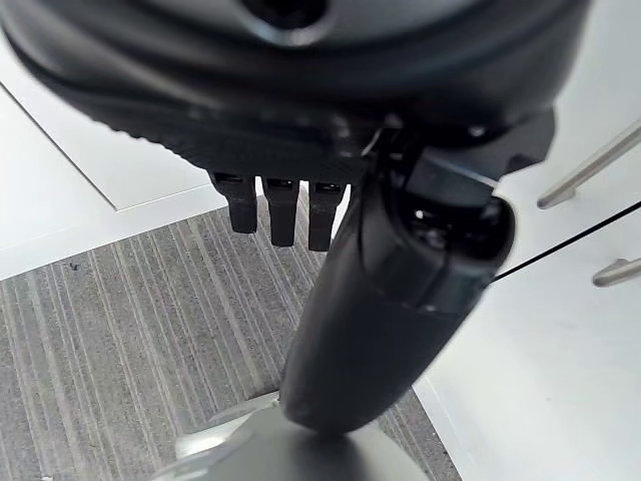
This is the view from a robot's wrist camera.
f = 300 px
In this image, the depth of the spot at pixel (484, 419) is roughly 45.7cm.
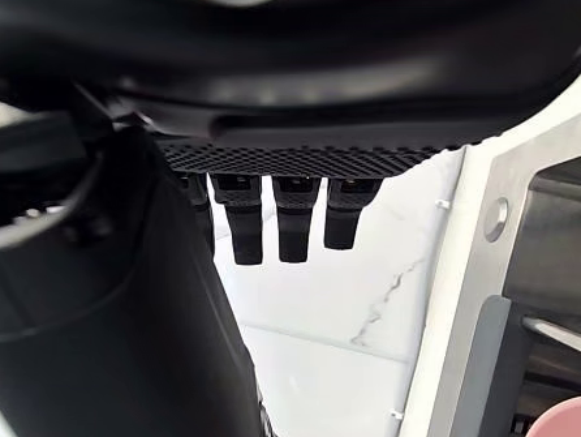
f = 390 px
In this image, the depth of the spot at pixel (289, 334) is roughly 54.7cm.
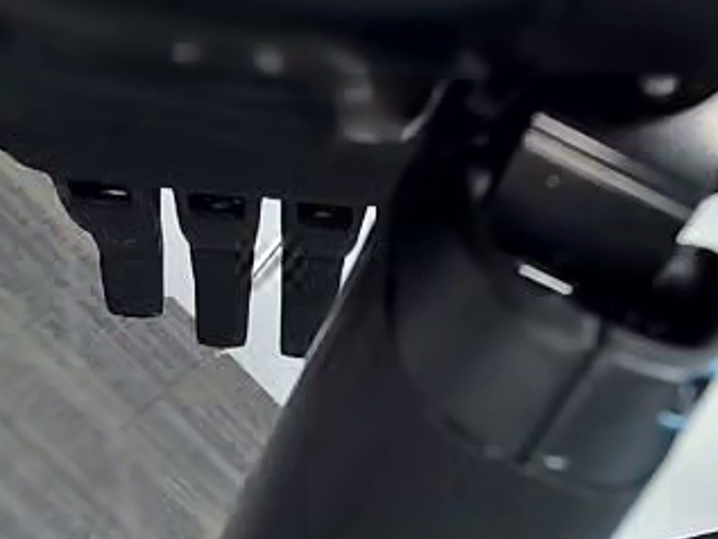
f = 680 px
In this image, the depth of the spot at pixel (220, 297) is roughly 15.6cm.
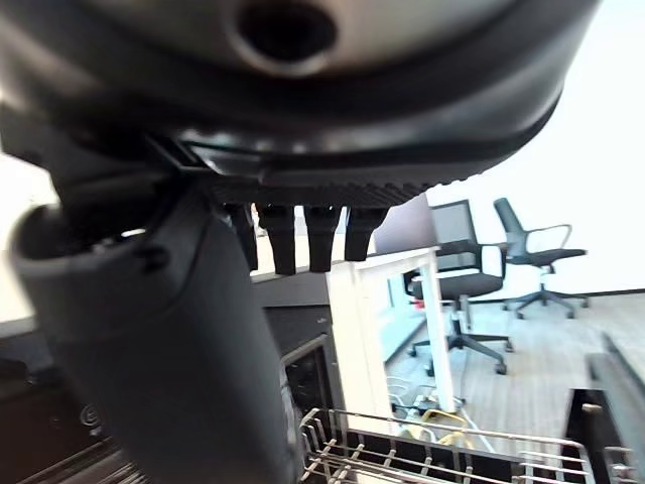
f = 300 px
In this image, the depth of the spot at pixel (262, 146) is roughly 5.6cm.
